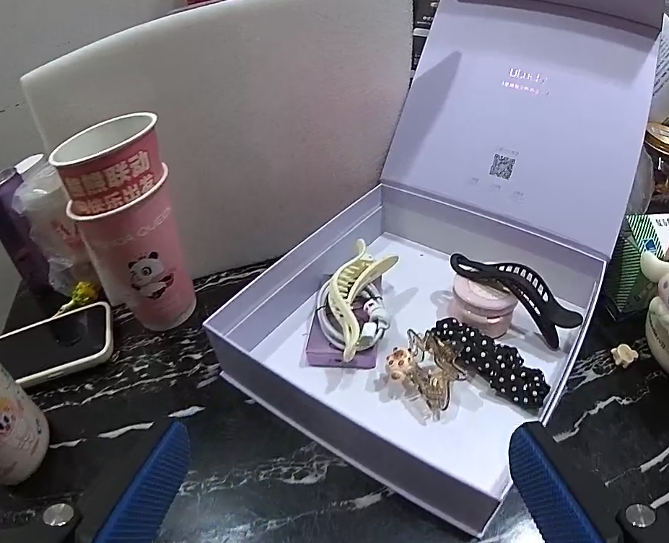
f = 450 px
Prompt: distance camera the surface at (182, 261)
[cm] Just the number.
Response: 36.1

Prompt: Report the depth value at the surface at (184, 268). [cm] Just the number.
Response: 37.0

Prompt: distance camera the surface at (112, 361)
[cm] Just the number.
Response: 35.2

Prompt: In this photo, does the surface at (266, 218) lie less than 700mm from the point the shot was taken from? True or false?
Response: true

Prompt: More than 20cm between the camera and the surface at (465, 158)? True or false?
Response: true

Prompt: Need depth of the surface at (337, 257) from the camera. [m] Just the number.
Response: 0.397

